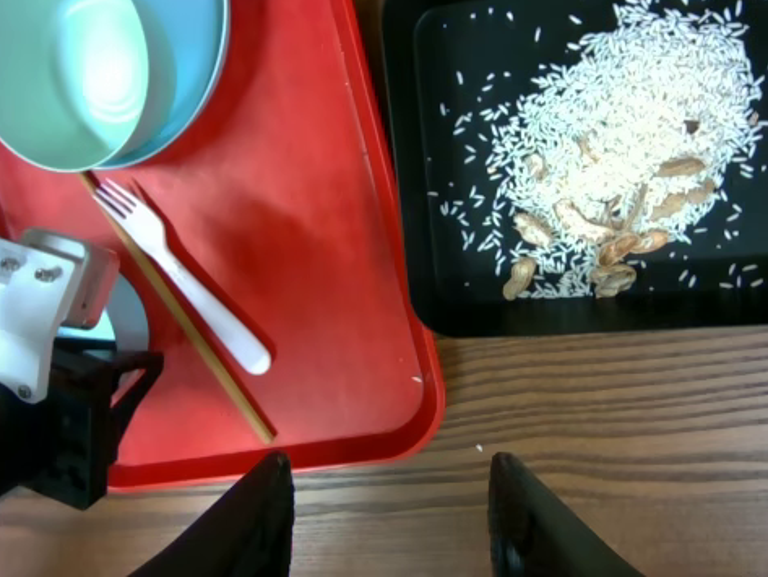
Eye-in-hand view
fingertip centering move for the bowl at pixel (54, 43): left 21.4cm, up 7.2cm
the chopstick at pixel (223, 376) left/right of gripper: left
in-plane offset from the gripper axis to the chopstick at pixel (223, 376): left 11.4cm, down 13.4cm
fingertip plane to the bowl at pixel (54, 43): 28.9cm
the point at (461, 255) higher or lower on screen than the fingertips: higher
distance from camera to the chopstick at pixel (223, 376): 35.6cm
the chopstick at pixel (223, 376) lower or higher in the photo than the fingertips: higher
